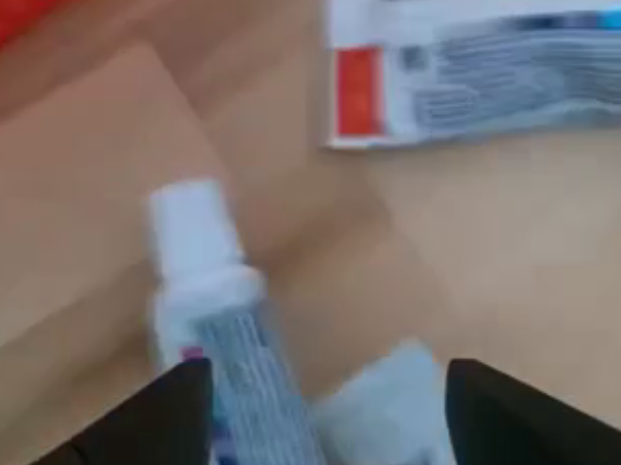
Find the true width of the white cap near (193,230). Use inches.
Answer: I'd put it at 0.6 in.
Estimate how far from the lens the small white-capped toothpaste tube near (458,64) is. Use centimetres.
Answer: 13.7 cm.
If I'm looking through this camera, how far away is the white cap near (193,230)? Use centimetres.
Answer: 13.2 cm or so.
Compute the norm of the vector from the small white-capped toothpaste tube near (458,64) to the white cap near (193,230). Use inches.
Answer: I get 2.5 in.
